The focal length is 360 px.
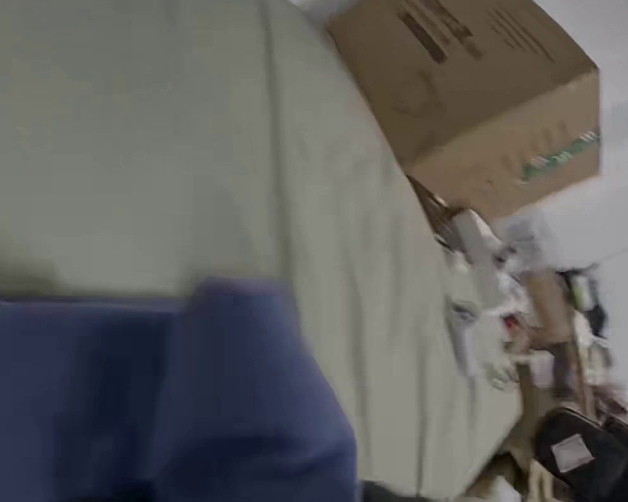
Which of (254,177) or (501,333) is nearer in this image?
(254,177)

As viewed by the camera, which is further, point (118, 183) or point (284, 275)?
point (284, 275)

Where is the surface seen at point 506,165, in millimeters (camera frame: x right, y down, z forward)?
(464, -226, 798)

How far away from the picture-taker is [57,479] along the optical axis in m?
0.093

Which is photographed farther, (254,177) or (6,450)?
(254,177)

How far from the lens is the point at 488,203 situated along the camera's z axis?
0.968 m

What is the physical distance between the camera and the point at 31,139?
17.3 cm

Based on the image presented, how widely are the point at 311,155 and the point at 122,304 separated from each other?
0.315 metres

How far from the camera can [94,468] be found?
10.4 cm

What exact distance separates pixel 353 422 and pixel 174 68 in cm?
37.4

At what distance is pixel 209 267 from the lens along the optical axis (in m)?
0.233

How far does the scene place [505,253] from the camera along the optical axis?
2.968 feet

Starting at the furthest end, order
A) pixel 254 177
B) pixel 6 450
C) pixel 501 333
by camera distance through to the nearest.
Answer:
pixel 501 333, pixel 254 177, pixel 6 450

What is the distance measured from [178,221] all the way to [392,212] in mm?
395

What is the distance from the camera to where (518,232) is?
1.249 metres

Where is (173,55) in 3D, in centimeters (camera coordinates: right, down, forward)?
(-13.5, -21.5, 33.1)

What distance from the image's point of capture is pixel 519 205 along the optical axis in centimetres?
101.0

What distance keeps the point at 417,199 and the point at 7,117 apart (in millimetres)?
698

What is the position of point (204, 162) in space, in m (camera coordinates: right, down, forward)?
(-0.085, -0.075, 0.281)

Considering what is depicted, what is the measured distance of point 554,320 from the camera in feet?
5.066

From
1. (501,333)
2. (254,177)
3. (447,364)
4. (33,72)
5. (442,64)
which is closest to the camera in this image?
(33,72)

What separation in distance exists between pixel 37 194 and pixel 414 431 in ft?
1.322

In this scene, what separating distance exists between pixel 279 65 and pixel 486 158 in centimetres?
50.3
